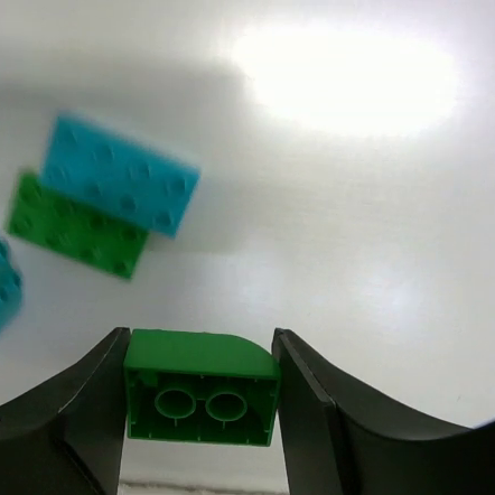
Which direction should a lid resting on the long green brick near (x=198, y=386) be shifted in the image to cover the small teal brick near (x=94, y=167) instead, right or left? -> left
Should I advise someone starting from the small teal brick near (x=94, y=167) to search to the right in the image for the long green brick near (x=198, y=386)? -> yes
